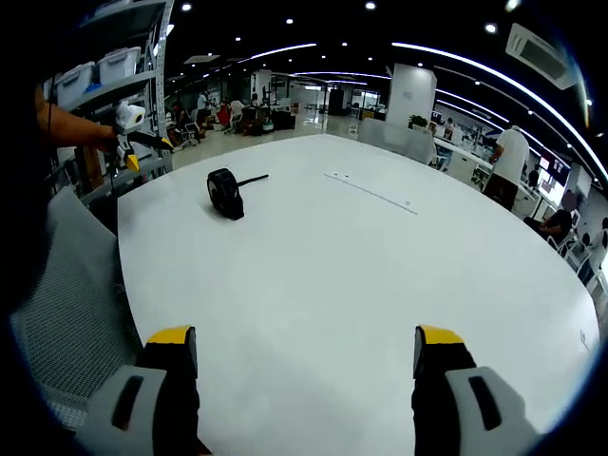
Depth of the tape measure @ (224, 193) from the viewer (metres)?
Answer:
0.359 metres
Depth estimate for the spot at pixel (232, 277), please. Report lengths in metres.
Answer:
0.271 metres
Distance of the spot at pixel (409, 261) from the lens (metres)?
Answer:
0.317 metres
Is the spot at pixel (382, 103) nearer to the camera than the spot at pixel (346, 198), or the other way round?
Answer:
the spot at pixel (346, 198)
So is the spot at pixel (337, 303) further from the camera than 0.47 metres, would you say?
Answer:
no
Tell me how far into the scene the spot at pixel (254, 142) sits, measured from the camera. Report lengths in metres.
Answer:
3.538 metres
